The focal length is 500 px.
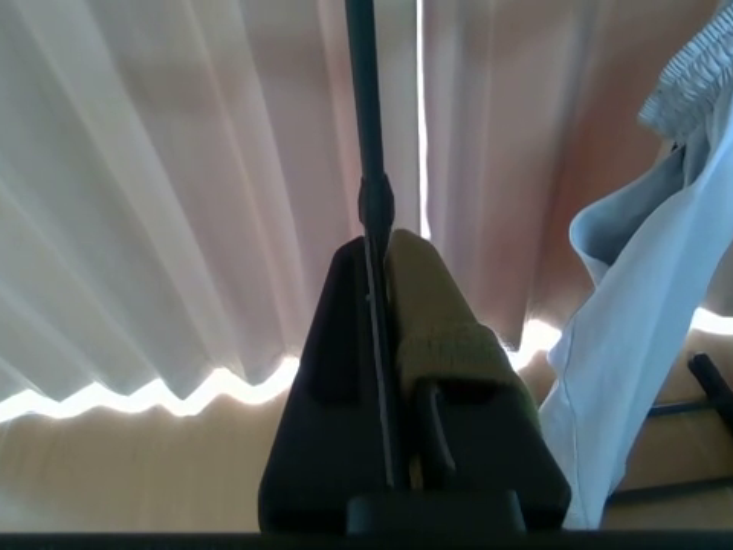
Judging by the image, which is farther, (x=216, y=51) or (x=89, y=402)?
(x=89, y=402)

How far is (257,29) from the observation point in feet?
2.101

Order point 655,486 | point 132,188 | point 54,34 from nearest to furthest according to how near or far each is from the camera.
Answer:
1. point 54,34
2. point 132,188
3. point 655,486

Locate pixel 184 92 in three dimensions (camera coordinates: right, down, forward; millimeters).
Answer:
(-260, -260, 693)

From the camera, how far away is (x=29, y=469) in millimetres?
1156

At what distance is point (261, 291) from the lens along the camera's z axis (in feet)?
3.304

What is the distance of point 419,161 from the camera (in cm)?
79.0

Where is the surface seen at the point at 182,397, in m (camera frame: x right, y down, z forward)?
(-0.464, 0.309, 1.225)

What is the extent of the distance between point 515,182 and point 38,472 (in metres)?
1.252

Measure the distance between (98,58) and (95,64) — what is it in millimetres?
10

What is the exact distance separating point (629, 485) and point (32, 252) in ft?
4.084

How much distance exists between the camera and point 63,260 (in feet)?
2.943

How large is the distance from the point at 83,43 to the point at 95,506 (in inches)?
38.53

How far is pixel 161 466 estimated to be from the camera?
3.733ft

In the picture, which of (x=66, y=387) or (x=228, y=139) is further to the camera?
(x=66, y=387)

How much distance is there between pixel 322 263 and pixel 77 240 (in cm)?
44.7

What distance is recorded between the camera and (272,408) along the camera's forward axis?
1.211m

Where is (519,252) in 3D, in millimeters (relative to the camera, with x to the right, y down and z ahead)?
(294, -43, 969)

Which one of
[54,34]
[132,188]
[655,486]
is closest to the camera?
[54,34]

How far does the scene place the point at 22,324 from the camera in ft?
3.319

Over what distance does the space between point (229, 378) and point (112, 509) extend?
384 mm

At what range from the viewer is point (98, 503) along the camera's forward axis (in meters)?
1.095
